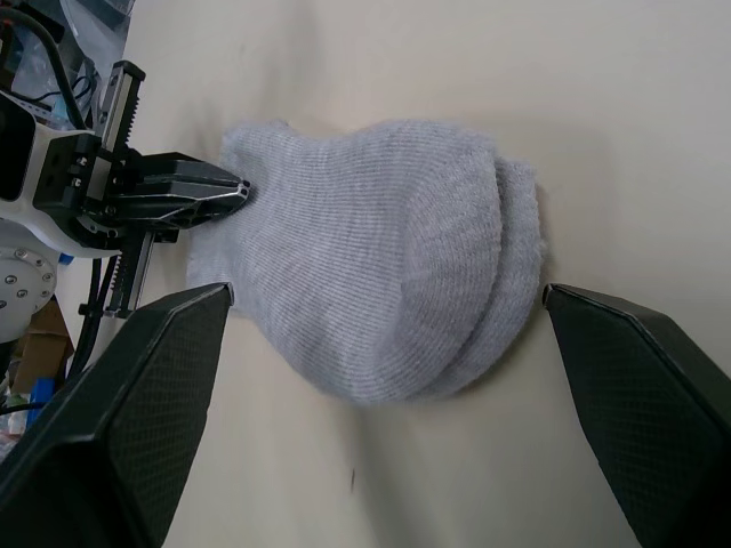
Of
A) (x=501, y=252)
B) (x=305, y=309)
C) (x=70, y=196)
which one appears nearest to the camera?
(x=501, y=252)

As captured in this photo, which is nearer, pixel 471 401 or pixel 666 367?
pixel 666 367

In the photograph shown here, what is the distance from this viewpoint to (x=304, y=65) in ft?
0.806

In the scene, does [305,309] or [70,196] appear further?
[70,196]

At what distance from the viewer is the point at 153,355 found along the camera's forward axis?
6.5 cm

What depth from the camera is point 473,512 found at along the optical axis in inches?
4.44

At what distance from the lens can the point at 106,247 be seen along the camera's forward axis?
250mm

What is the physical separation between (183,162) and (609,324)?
20.0cm

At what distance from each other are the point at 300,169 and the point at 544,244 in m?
0.098

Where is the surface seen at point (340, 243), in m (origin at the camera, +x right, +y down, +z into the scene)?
(-0.008, -0.009, 0.144)

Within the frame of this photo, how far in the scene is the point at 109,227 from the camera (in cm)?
23.8

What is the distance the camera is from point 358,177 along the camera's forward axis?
5.55 inches

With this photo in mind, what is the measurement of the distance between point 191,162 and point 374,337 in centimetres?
14.2

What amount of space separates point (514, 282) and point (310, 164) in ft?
0.308

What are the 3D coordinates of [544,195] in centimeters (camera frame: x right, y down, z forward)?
(4.3, -1.8, 10.9)

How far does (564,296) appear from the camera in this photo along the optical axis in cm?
9.1

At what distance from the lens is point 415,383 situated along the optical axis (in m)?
0.110

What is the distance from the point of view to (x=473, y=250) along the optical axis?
9.7cm

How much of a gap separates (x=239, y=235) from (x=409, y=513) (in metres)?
0.135

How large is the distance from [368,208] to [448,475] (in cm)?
7.8

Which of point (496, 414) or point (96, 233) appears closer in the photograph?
point (496, 414)

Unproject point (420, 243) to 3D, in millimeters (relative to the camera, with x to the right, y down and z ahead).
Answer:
(13, -6, 104)

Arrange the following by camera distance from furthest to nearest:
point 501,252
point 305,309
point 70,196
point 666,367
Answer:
point 70,196 → point 305,309 → point 501,252 → point 666,367
